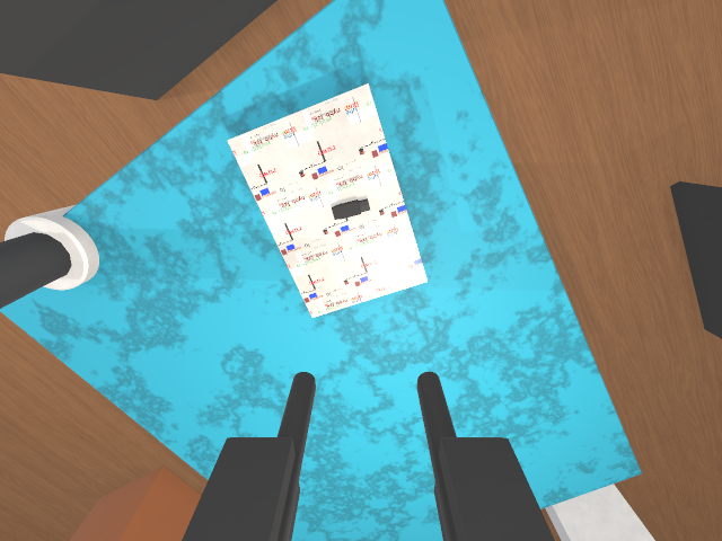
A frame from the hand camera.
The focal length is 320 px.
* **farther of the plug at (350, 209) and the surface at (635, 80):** the surface at (635, 80)
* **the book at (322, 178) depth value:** 32.4 cm
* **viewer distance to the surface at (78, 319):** 42.1 cm
